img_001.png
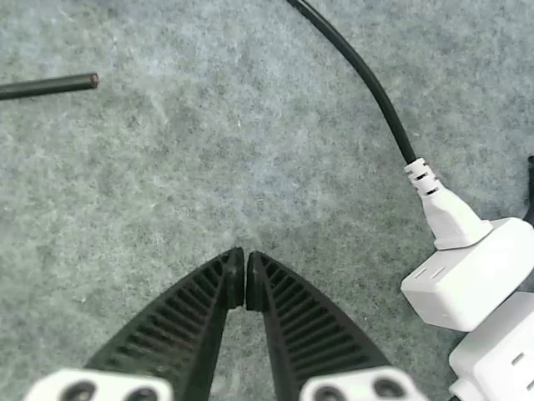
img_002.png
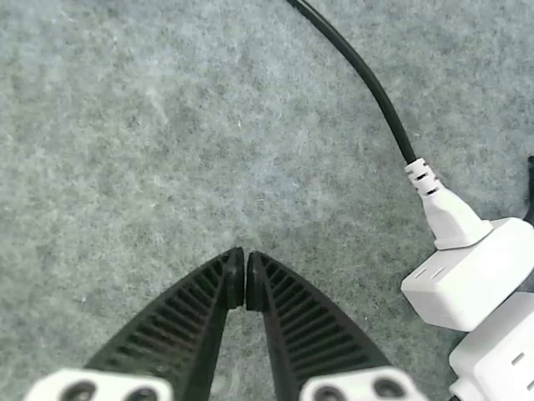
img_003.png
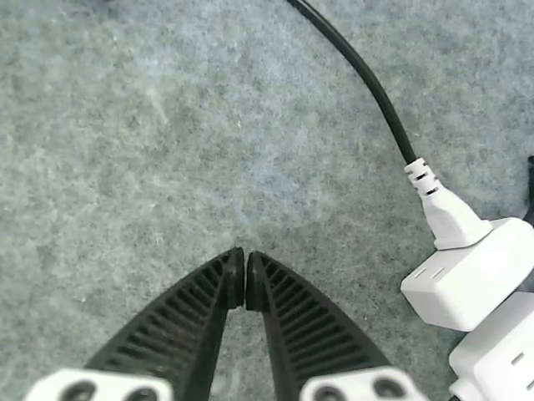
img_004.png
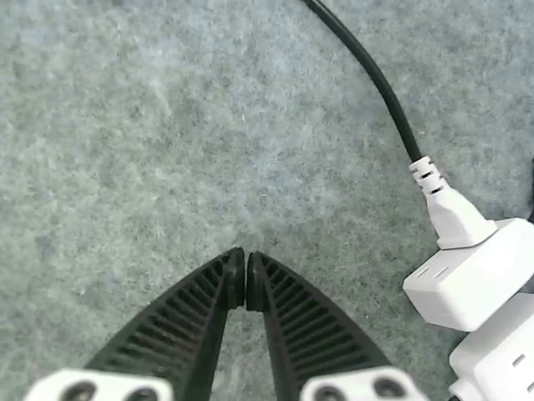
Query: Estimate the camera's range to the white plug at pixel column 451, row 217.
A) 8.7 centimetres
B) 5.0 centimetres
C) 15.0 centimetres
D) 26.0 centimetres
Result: C)
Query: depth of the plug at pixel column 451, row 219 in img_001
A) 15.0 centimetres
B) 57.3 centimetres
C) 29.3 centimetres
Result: A)
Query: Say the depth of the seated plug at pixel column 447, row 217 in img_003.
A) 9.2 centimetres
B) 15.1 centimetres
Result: B)
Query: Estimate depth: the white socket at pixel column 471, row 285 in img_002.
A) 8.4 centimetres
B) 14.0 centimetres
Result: B)
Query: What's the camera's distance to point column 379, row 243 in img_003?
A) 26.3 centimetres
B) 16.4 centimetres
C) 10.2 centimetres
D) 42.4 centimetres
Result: B)
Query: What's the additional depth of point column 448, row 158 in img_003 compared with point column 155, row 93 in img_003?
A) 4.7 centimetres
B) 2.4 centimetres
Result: B)
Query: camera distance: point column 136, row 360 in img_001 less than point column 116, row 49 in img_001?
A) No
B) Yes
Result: B)
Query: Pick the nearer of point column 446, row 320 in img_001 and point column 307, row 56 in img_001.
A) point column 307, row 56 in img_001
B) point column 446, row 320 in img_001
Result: B)
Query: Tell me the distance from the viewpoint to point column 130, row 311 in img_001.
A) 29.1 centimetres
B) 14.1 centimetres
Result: B)
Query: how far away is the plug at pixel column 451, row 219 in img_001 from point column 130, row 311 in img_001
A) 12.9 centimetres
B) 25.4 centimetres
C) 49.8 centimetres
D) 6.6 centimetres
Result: A)
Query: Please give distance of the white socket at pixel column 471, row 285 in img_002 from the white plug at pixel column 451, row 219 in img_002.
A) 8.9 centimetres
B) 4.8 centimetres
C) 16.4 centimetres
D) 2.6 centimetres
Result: D)
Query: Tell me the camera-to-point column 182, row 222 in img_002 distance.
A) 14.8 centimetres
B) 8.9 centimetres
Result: A)
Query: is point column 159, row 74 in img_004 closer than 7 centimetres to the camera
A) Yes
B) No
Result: B)
